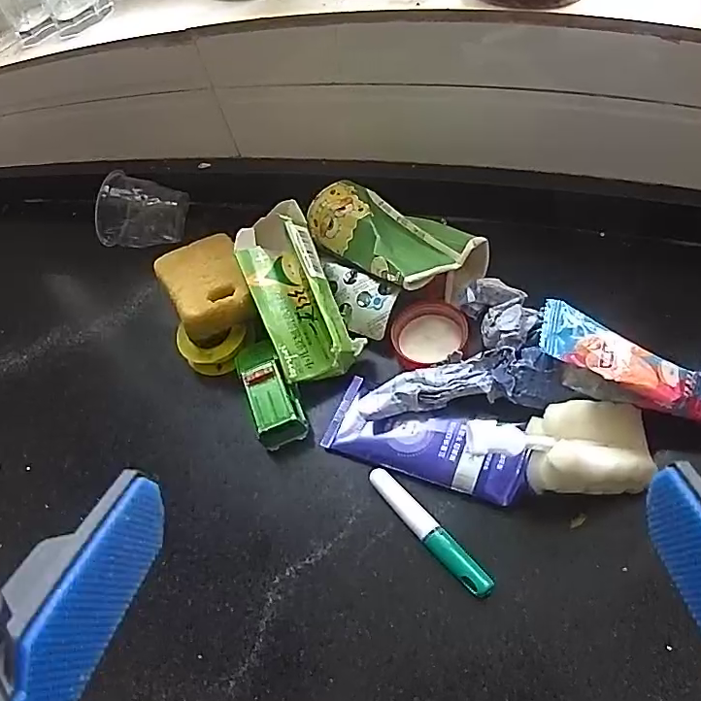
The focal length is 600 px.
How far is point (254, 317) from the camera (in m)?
0.404
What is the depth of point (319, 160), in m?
0.473
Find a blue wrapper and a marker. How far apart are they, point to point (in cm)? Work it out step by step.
Blue wrapper: at (421, 446), depth ≈ 35.2 cm
Marker: at (394, 494), depth ≈ 33.8 cm
Offset across the image ≈ 3.1 cm
Depth offset = 35.2 − 33.8 = 1.4 cm
Distance = √(offset across the image² + depth offset²) = √(3.1² + 1.4²) = 3.4 cm
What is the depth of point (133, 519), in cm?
10.0
